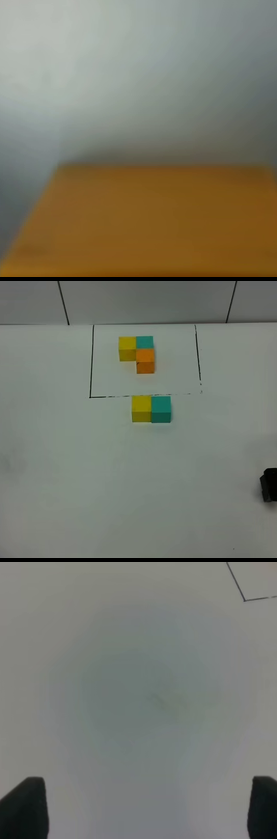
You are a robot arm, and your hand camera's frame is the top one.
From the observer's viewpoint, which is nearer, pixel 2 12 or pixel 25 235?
pixel 25 235

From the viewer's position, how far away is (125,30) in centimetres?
11.2

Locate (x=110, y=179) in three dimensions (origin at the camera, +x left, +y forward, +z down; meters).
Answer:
(0.005, 0.113, 0.008)

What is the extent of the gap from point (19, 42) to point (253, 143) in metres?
0.047

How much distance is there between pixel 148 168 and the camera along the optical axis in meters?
0.118

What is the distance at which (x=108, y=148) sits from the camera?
0.118 metres

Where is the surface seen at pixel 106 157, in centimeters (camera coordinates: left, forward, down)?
(0.6, 11.9, 0.4)

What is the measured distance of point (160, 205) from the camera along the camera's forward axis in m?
0.102

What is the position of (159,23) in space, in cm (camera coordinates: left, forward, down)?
(-0.4, 11.1, -2.0)

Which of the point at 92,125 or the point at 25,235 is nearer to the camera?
the point at 25,235

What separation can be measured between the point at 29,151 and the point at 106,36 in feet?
0.088

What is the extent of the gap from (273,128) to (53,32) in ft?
0.143

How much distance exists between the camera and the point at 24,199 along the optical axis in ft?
0.401

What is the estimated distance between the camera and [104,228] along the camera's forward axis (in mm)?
94

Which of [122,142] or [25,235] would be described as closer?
[25,235]

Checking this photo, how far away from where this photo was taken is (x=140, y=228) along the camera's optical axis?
94mm

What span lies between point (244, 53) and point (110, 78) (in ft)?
0.080

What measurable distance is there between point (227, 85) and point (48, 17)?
34mm

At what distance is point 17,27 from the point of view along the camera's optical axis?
11.4cm

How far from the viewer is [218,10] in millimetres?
109
